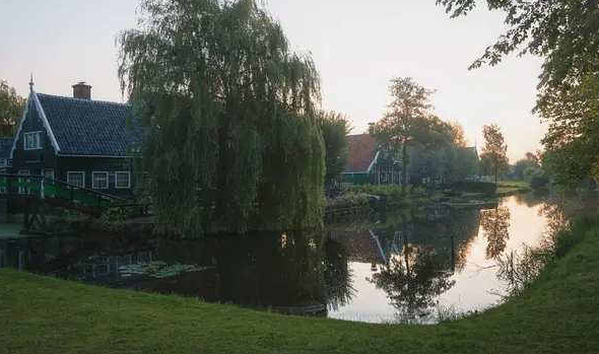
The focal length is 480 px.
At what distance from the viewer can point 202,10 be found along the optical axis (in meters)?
19.0

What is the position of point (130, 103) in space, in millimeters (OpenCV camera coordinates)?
(-6491, -2807, 18539)

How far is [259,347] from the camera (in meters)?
5.73

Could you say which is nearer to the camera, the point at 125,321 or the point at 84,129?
the point at 125,321

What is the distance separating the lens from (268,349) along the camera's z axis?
18.5 ft

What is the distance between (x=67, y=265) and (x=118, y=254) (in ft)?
7.85

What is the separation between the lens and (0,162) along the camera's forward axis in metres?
33.5

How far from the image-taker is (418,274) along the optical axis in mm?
14592

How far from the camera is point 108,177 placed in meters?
28.6

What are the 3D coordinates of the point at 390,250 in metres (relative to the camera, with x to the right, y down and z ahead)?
(3.67, 2.95, 19.47)

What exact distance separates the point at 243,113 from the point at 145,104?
12.5 ft

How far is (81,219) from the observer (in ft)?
76.1

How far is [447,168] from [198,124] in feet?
169

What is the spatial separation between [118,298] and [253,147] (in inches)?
408

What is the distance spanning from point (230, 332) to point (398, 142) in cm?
4465

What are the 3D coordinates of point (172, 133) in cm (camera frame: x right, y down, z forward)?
(-498, -171, 1888)

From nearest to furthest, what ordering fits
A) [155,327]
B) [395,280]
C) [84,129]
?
[155,327]
[395,280]
[84,129]

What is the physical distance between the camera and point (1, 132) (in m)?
47.3

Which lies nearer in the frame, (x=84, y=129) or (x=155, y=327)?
(x=155, y=327)

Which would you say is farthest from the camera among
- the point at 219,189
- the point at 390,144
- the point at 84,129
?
the point at 390,144

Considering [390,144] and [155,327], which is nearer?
[155,327]

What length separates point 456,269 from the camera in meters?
15.1

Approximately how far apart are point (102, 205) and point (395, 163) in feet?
132
